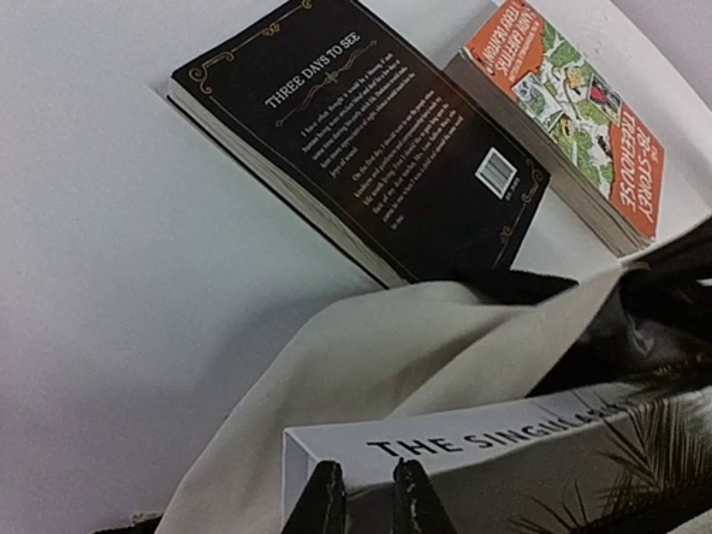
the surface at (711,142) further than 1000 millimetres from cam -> no
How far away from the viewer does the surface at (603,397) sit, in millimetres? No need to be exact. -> 152 millimetres
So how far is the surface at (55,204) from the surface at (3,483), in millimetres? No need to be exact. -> 134 millimetres
